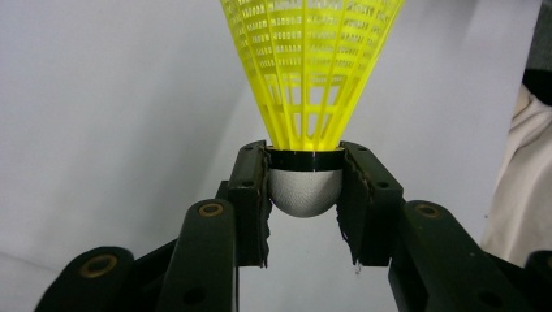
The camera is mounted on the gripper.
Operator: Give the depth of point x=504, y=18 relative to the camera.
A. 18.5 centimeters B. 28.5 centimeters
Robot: B.
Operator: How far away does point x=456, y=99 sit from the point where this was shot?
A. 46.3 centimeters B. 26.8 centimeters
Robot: B.
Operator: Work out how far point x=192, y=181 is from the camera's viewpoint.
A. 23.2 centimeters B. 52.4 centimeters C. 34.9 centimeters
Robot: A.
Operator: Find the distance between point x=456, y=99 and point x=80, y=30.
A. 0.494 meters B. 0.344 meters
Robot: B.
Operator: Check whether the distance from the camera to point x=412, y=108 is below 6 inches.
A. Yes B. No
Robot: B.
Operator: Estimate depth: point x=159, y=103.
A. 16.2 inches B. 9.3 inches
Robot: B.
